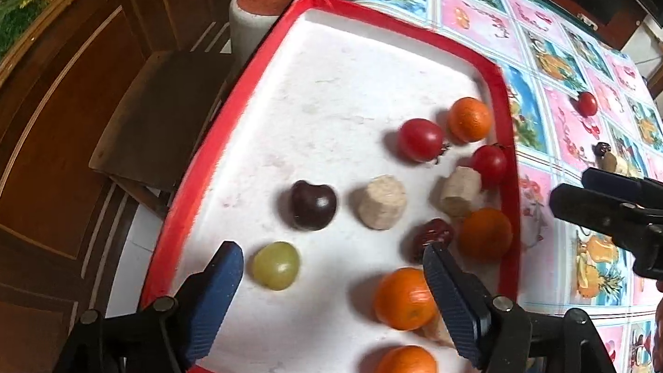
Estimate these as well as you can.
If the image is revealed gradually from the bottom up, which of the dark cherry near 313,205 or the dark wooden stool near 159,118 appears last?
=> the dark wooden stool
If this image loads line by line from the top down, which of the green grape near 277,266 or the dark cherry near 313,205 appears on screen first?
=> the dark cherry
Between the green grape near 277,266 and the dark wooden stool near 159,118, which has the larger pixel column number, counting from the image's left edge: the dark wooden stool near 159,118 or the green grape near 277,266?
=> the green grape
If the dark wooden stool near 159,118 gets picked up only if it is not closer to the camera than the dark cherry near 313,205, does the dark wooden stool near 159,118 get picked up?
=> yes
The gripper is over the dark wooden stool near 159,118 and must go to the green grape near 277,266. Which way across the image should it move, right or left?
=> right
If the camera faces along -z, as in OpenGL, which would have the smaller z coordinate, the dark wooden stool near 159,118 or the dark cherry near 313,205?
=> the dark wooden stool
